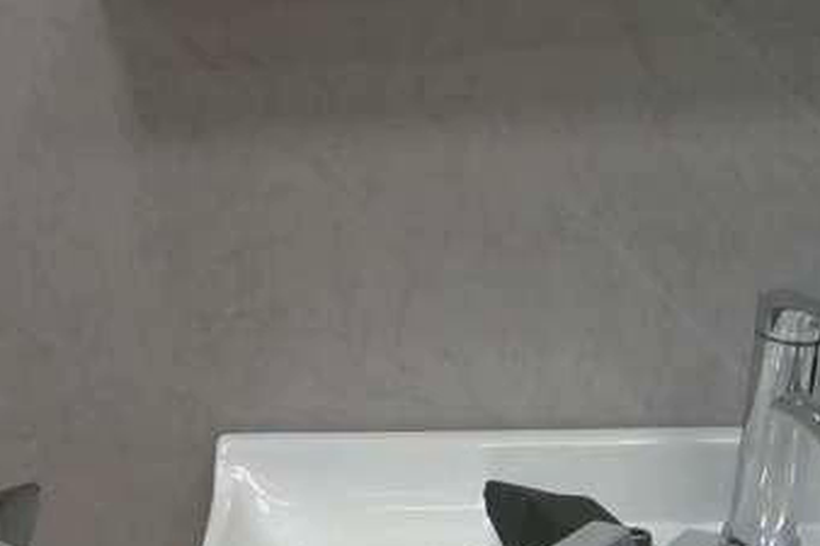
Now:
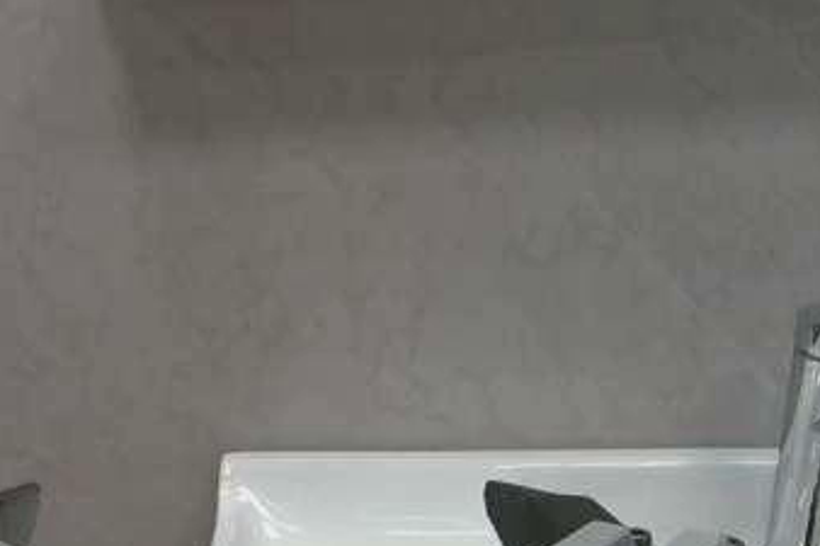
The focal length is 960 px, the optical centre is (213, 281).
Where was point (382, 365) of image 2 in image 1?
[369, 350]
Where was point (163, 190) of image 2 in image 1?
[162, 184]
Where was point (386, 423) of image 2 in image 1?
[374, 405]
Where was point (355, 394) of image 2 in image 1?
[344, 378]
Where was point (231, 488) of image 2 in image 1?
[227, 467]
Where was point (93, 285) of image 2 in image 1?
[95, 274]
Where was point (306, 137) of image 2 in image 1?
[298, 133]
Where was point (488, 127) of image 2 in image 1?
[469, 124]
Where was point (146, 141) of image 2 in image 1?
[146, 138]
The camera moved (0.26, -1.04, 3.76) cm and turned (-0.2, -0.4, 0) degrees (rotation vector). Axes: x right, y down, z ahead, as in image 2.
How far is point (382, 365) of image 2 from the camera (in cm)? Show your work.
In image 1: (369, 350)
Lens distortion: small
With the camera's turn undone = (369, 350) rotated by (0.2, 0.4, 0) degrees = (376, 347)
Disparity in y = 347 − 365 = -18 px
Pixels from centre = 347 − 281 = 66 px
Depth = (focal length × move down − pixels from centre × move ahead) ÷ disparity = (960 × (-1.04) − 66 × 3.76) ÷ (-18) = (-998.4 − 248.16) ÷ (-18) = -1246.56 ÷ (-18) = 69.3 cm
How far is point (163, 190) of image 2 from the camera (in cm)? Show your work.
In image 1: (162, 184)
Lens distortion: small
With the camera's turn undone = (162, 184) rotated by (0.2, 0.4, 0) degrees = (169, 181)
Disparity in y = 181 − 190 = -9 px, too small to triangulate
Estimated depth ≈ 69.7 cm
